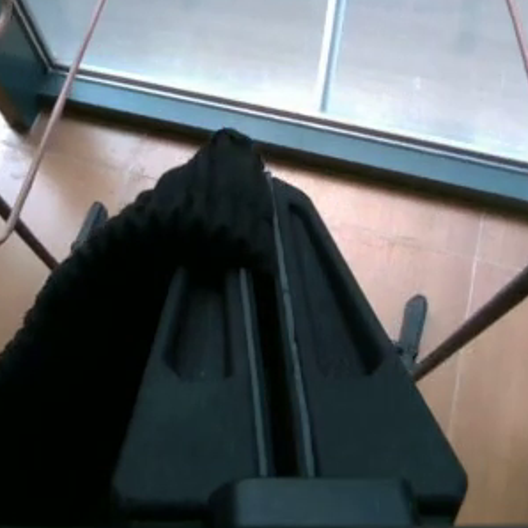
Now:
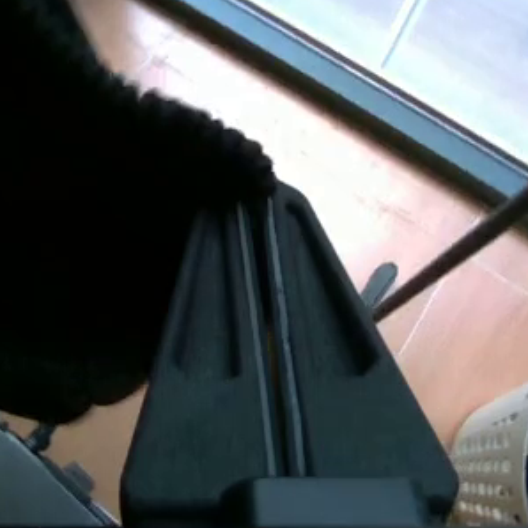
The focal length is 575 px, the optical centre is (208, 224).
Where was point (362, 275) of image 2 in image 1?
[393, 318]
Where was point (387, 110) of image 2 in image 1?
[361, 152]
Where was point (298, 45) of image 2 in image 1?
[258, 118]
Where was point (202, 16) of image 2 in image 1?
[162, 122]
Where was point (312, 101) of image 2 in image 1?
[289, 165]
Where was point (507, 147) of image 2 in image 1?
[483, 148]
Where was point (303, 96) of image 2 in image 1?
[279, 163]
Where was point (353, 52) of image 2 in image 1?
[310, 108]
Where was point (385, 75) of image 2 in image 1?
[347, 119]
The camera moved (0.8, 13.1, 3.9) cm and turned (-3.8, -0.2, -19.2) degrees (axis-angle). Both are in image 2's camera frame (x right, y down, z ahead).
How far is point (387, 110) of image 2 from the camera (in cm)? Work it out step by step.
In image 1: (361, 152)
Lens distortion: small
With the camera's turn undone = (361, 152) rotated by (3.8, 0.2, 19.2) degrees = (386, 169)
Disparity in y = 169 − 110 = 59 px
Pixels from centre = 169 − 224 = -55 px
Depth = (focal length × move down − pixels from centre × move ahead) ÷ disparity = (575 × 13.1 − (-55) × 3.9) ÷ 59 = (7532.5 − (-214.5)) ÷ 59 = 7747 ÷ 59 = 131.3 cm
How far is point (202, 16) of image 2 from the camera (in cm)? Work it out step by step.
In image 1: (162, 122)
Lens distortion: small
With the camera's turn undone = (162, 122) rotated by (3.8, 0.2, 19.2) degrees = (206, 74)
Disparity in y = 74 − 16 = 58 px
Pixels from centre = 74 − 224 = -150 px
Depth = (focal length × move down − pixels from centre × move ahead) ÷ disparity = (575 × 13.1 − (-150) × 3.9) ÷ 58 = (7532.5 − (-585)) ÷ 58 = 8117.5 ÷ 58 = 140.0 cm
